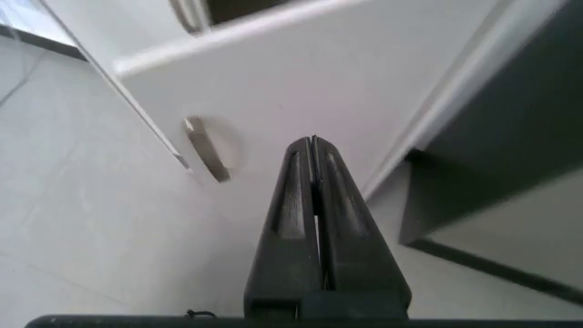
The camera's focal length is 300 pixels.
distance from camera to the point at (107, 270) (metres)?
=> 0.971 metres
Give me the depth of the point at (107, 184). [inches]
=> 42.0 inches
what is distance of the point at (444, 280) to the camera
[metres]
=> 0.929 metres
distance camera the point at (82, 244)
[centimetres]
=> 100.0 centimetres
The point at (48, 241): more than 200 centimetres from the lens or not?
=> No
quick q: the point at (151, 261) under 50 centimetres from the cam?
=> No
